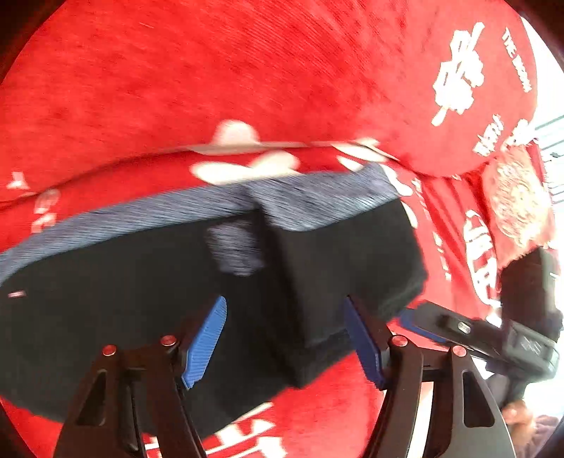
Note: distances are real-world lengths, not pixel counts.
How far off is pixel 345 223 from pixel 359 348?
0.146 metres

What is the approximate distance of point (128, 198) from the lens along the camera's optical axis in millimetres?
160

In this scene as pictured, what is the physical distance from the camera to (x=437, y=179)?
388 millimetres

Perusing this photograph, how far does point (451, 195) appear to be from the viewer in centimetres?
39.6

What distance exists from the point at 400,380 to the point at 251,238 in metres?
0.159

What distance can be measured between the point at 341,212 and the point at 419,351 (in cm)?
16.9

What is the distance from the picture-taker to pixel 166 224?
168mm

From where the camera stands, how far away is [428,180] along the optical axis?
0.371 m

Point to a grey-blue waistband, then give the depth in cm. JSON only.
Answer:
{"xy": [197, 204], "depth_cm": 18.0}

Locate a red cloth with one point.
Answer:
[176, 78]

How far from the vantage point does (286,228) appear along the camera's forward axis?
0.192 m

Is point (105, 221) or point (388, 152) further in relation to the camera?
point (388, 152)

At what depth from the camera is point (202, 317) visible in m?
0.091

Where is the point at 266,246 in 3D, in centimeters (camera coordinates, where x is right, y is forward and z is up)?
(-1.3, 19.0, -0.6)

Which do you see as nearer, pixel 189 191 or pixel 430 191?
pixel 189 191

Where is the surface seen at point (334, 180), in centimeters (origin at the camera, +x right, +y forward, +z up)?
(5.9, 22.9, 6.5)

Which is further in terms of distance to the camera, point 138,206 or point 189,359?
point 138,206

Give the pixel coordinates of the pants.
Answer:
(148, 303)

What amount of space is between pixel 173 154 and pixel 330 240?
17.5 cm

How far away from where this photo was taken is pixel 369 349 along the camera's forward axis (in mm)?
78
